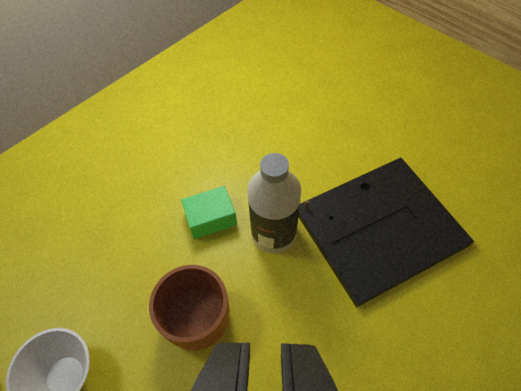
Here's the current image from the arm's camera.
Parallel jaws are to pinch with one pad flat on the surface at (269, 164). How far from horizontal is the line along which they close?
90 deg
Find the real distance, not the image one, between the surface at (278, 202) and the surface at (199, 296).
16.6 cm
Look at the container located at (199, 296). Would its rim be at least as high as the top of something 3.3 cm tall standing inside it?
Yes
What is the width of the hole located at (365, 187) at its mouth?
1.3 cm
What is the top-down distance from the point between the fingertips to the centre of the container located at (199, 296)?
14.7 cm
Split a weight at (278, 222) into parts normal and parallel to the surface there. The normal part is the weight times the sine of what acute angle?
0 deg
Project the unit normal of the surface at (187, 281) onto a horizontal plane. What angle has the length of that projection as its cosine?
4 deg
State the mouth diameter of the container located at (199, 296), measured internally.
7.7 cm
